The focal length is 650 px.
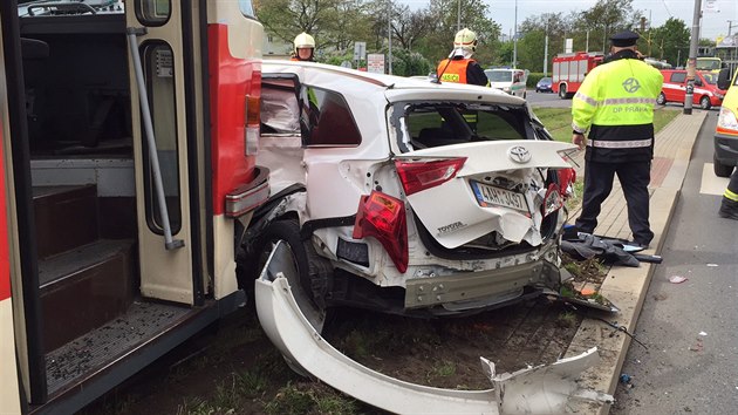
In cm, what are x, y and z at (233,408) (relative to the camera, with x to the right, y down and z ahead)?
(-67, 100, 320)

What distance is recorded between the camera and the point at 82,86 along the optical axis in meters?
3.93

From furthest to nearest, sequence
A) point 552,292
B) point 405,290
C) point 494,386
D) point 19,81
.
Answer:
point 552,292
point 405,290
point 494,386
point 19,81

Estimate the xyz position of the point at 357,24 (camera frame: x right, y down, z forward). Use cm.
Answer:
(-87, -1428, 5031)

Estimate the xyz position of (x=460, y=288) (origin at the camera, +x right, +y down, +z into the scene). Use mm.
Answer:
(514, 455, 3613)

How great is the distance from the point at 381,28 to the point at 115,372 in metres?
58.9

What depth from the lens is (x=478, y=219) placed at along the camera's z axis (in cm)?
343

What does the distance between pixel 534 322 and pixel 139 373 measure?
8.45 ft

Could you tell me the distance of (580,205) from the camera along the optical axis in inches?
308

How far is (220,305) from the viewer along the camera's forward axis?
136 inches

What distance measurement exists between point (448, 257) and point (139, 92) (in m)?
1.79

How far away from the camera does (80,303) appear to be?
2.90 m

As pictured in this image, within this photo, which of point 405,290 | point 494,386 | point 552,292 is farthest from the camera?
point 552,292

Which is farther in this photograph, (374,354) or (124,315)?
(374,354)

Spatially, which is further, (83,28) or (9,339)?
(83,28)

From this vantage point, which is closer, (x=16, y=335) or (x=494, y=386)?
(x=16, y=335)

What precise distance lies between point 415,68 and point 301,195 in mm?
42022

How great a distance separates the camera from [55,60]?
12.9 ft

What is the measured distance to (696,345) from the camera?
4.38 m

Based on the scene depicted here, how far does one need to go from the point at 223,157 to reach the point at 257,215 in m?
0.97

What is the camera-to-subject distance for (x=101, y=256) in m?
3.15

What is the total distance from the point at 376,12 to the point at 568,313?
55.6 metres

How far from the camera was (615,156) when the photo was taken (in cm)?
604
